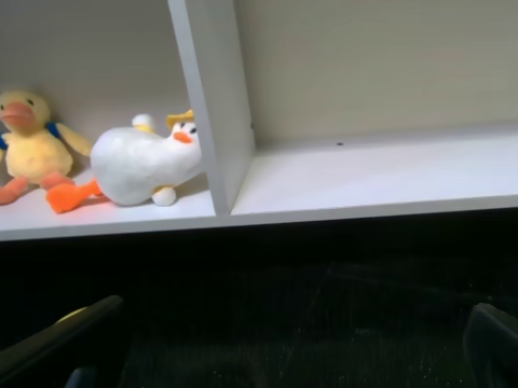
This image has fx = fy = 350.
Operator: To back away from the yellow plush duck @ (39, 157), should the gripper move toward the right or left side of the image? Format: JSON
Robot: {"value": "right"}
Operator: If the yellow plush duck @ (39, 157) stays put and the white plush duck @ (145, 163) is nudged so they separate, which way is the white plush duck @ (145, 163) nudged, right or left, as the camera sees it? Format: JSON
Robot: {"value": "right"}
